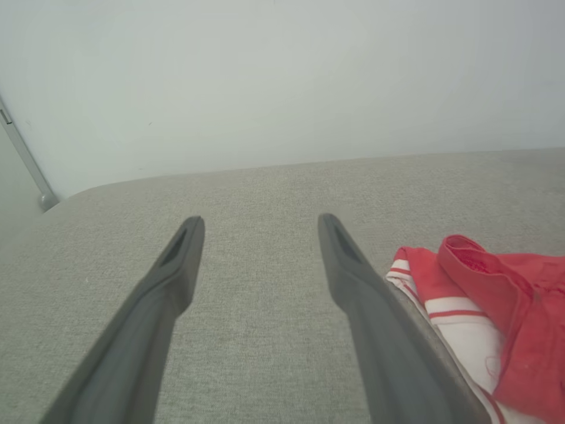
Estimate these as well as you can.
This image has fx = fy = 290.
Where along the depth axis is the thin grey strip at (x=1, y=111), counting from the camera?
25.2 in.
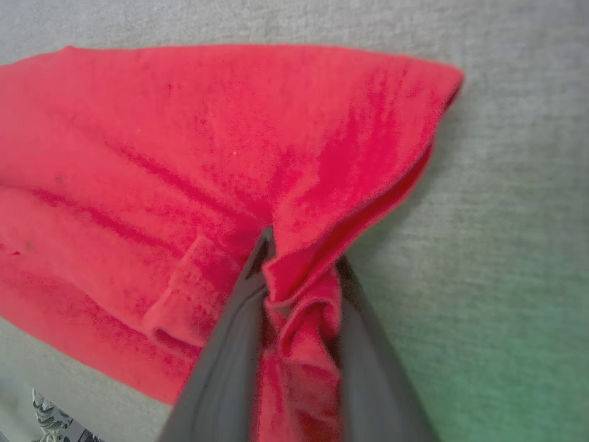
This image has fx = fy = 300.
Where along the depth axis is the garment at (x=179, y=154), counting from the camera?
4.4 in.
